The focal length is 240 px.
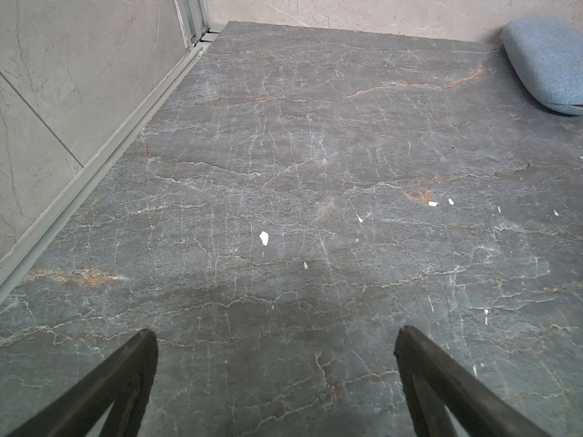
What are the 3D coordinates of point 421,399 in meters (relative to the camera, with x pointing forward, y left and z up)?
(0.086, -0.043, -0.056)

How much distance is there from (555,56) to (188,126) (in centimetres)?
36.8

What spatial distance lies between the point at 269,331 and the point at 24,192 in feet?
0.849

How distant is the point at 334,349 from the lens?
0.139 m

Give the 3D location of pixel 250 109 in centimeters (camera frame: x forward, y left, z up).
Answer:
(24.7, 4.3, 10.6)

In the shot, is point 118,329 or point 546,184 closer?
point 118,329

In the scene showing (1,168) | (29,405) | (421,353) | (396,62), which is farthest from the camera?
(396,62)

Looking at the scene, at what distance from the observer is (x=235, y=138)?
0.736 ft

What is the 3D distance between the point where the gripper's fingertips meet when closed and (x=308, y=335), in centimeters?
5.1

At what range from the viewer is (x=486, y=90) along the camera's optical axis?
0.889ft

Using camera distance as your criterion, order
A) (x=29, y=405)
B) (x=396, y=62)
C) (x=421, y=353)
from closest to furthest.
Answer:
1. (x=421, y=353)
2. (x=29, y=405)
3. (x=396, y=62)

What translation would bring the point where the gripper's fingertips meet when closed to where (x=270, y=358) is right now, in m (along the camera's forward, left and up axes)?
(0.040, 0.006, -0.024)

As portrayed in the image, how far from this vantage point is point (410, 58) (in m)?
0.304

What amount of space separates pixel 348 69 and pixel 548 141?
0.201 m

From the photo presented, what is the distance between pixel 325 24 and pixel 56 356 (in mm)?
447

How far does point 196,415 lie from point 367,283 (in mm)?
114

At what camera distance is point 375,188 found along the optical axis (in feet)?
0.651

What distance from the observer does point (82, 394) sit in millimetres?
65

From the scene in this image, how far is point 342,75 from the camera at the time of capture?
0.928 ft

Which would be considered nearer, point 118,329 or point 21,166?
point 118,329

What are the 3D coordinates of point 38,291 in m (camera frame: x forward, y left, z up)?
(0.149, 0.162, -0.043)

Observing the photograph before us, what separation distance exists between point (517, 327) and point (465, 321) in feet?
0.093

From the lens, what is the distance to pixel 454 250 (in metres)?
0.173

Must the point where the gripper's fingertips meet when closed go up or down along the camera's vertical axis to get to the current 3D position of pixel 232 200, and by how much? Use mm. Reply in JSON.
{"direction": "up", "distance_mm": 61}

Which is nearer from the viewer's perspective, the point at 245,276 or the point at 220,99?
the point at 245,276

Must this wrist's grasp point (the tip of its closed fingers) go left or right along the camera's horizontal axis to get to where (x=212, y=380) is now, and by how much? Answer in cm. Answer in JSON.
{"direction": "left", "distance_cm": 3.5}

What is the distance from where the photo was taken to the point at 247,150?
0.713ft
